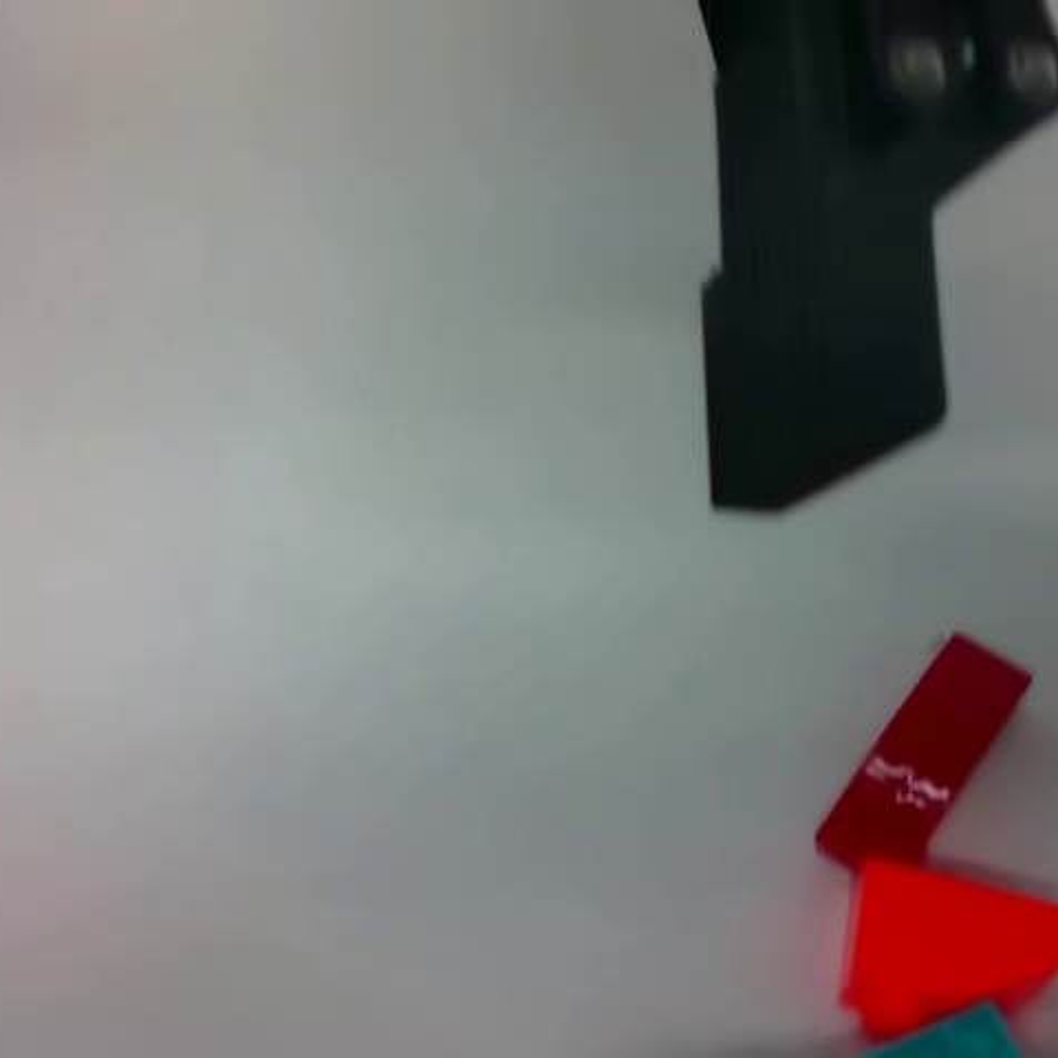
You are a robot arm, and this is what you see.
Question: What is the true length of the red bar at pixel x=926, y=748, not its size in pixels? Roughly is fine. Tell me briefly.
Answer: Taking its longest dimension, the red bar at pixel x=926, y=748 measures about 5 cm.

